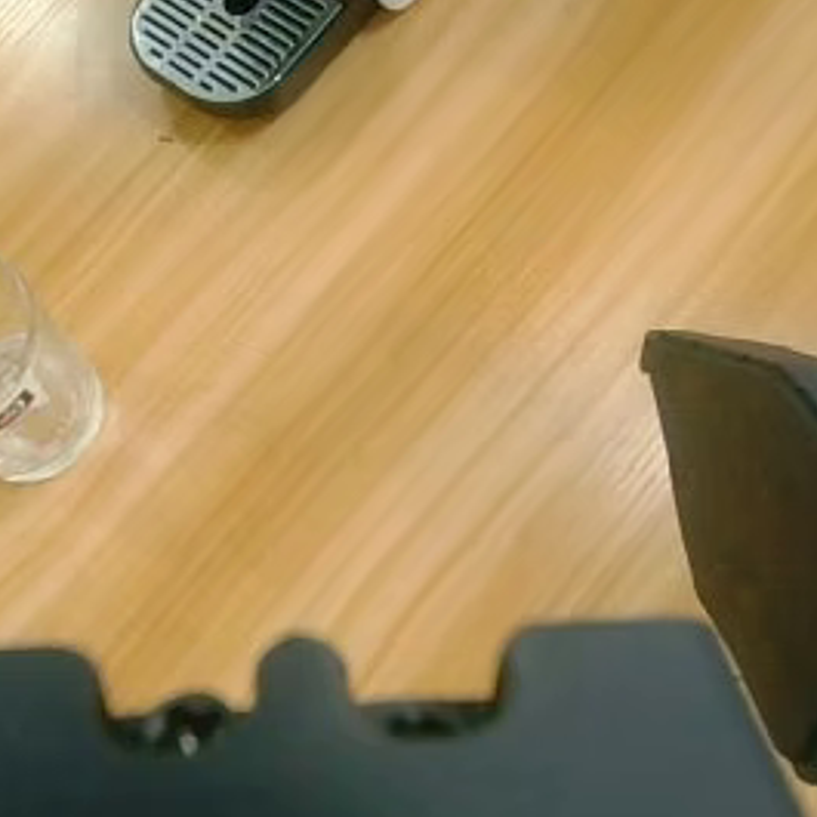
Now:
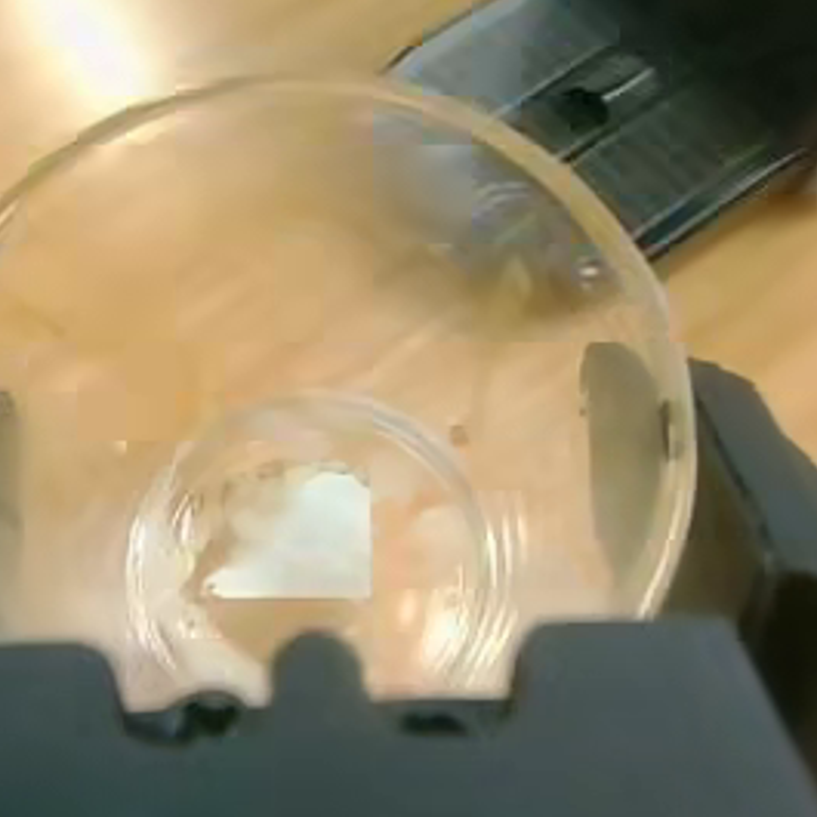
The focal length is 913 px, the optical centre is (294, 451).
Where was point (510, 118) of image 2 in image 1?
[210, 15]
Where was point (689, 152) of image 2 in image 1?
[303, 5]
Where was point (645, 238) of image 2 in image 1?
[283, 62]
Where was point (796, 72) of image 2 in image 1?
out of view
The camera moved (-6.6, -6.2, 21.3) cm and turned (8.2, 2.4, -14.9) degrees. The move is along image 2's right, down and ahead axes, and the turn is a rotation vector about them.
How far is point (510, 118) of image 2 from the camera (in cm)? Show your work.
In image 1: (210, 15)
Lens distortion: small
With the camera's turn undone = (210, 15) rotated by (-8.2, -2.4, 14.9) degrees = (270, 153)
Parallax in x = 270 - 510 = -240 px
Pixels from centre = 270 - 294 = -24 px
Depth = (focal length * move right - pixels from centre * move ahead) / parallax = (913 * (-6.6) - (-24) * 21.3) / (-240) = (-6025.8 - (-511.2)) / (-240) = -5514.6 / (-240) = 23.0 cm
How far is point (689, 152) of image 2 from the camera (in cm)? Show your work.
In image 1: (303, 5)
Lens distortion: small
With the camera's turn undone = (303, 5) rotated by (-8.2, -2.4, 14.9) degrees = (357, 168)
Parallax in x = 357 - 689 = -332 px
Pixels from centre = 357 - 294 = 63 px
Depth = (focal length * move right - pixels from centre * move ahead) / parallax = (913 * (-6.6) - 63 * 21.3) / (-332) = (-6025.8 - 1341.9) / (-332) = -7367.7 / (-332) = 22.2 cm
